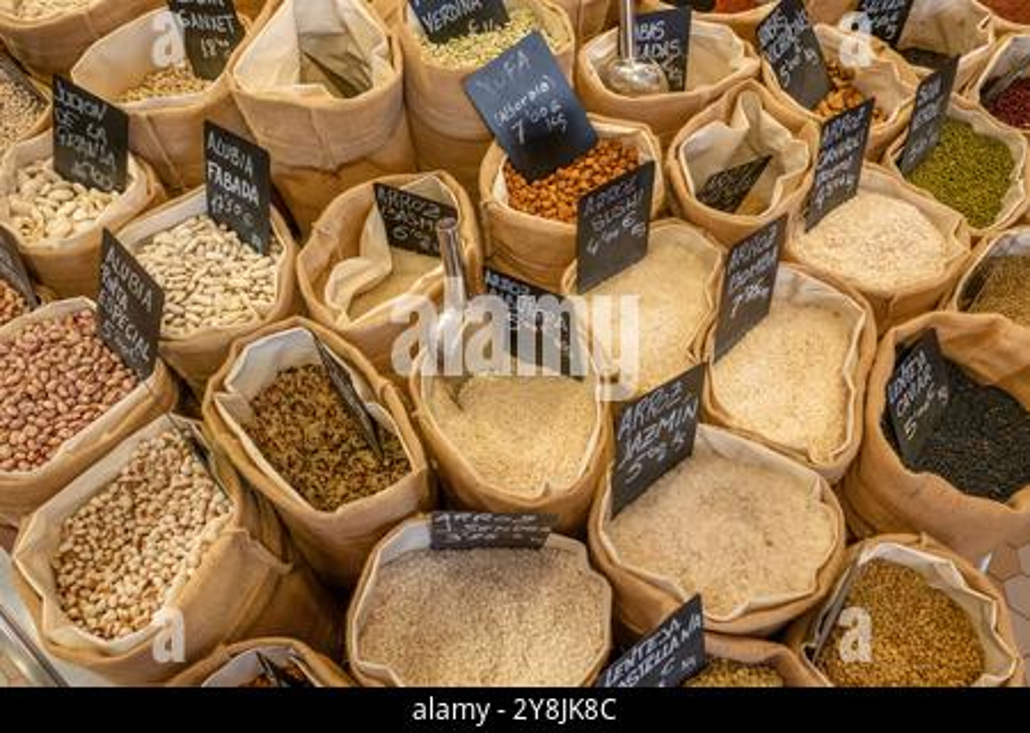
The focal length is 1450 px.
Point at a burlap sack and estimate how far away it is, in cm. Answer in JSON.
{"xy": [202, 598], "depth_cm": 121.1}
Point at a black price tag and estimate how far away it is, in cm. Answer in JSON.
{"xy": [532, 108], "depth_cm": 147.9}
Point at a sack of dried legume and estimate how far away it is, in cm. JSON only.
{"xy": [163, 564], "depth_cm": 124.5}
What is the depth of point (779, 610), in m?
1.192
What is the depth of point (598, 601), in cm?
122.9
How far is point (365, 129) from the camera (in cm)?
147.3
